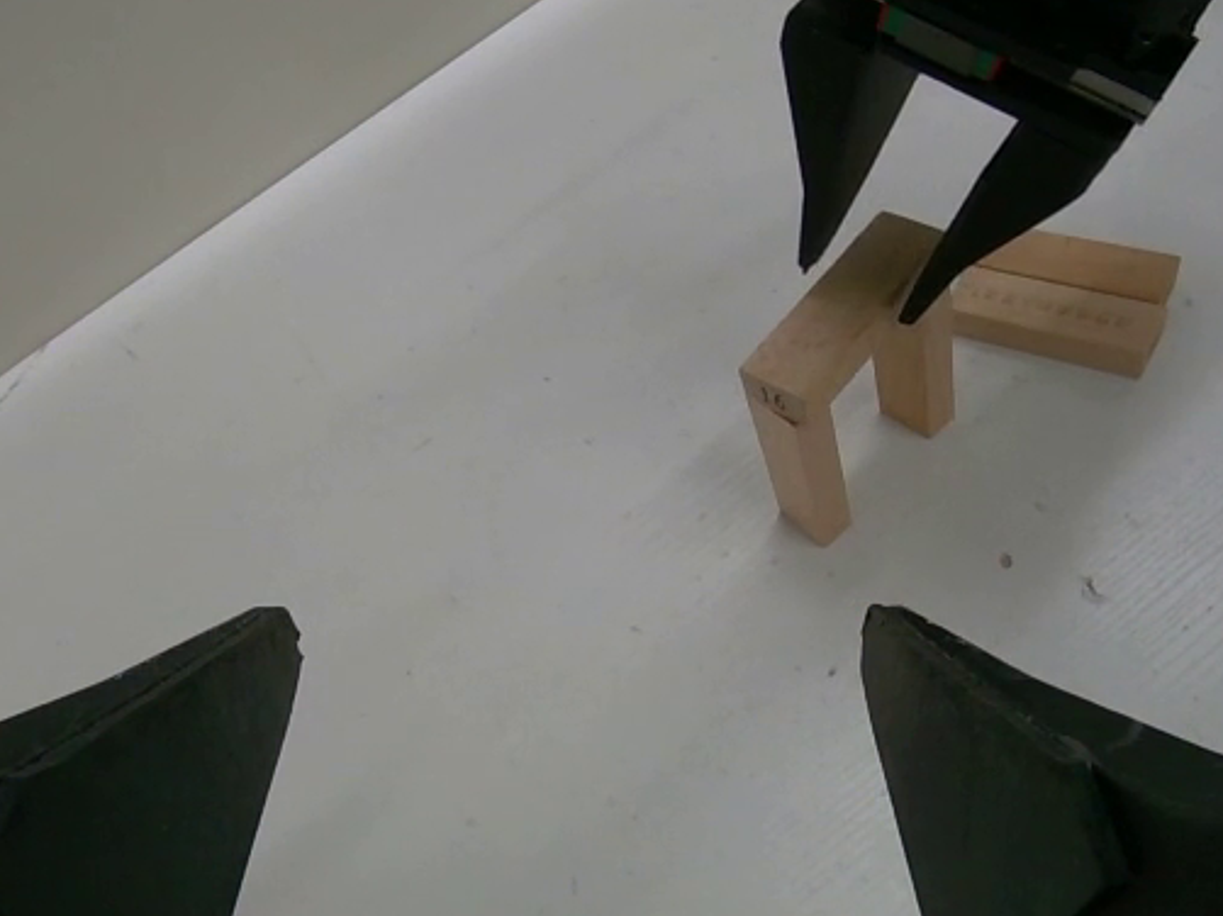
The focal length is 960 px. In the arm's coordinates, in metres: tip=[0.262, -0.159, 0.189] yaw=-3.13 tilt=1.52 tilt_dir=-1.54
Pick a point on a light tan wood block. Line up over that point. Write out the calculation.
Light tan wood block: pixel (1070, 325)
Spot straight below the gripper: (773, 908)
Offset right in the picture ~ 0.133 m
Offset up in the picture ~ 0.189 m
Picture right, in the arm's axes = (cos(yaw), sin(yaw)) = (cos(-3.13), sin(-3.13)) = (-1.000, -0.012)
Picture up, in the arm's axes = (-sin(yaw), cos(yaw)) = (0.012, -1.000)
Move = offset right * picture right + offset up * picture up = 0.133 * (-1.000, -0.012) + 0.189 * (0.012, -1.000) = (-0.131, -0.191) m
Target = tip + move = (0.262, -0.159) + (-0.131, -0.191) = (0.131, -0.350) m
Length of the move = sqrt((-0.131)**2 + (-0.191)**2) = 0.232 m
Lined up already (within 0.02 m)? 0.232 >= 0.02, so no
